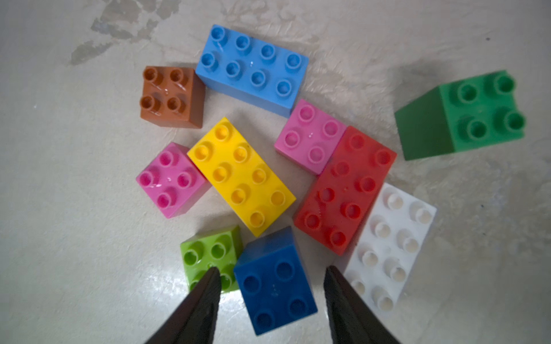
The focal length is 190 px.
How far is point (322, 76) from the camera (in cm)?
13.6
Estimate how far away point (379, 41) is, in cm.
13.5
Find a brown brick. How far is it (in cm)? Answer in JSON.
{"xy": [171, 95], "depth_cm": 11.7}
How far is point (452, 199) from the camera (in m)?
0.13
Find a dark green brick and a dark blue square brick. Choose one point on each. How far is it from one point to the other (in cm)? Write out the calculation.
Dark green brick: pixel (459, 116), depth ≈ 9.1 cm
Dark blue square brick: pixel (274, 283), depth ≈ 9.1 cm
Difference across the image ≈ 11.4 cm
Depth difference = 9.1 - 9.1 = 0.0 cm
Straight-line distance = √(difference across the image² + depth difference²) = √(11.4² + 0.0²) = 11.4 cm
